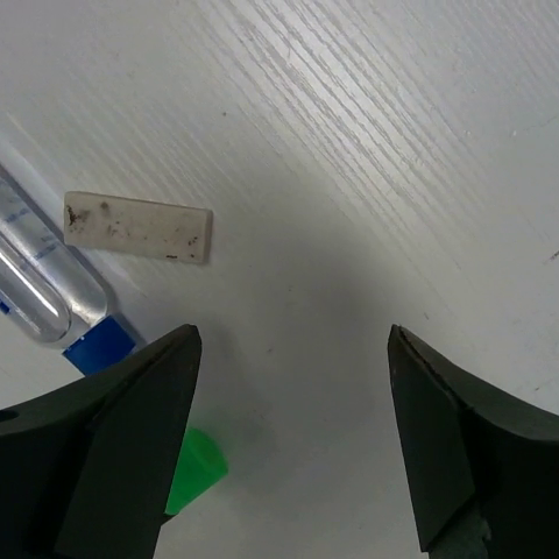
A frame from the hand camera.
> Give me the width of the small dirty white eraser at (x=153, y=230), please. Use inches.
It's about 0.8 inches across.
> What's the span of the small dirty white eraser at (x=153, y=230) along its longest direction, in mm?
I'd guess 56 millimetres.
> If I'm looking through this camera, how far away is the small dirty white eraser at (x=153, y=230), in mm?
175 millimetres, roughly.
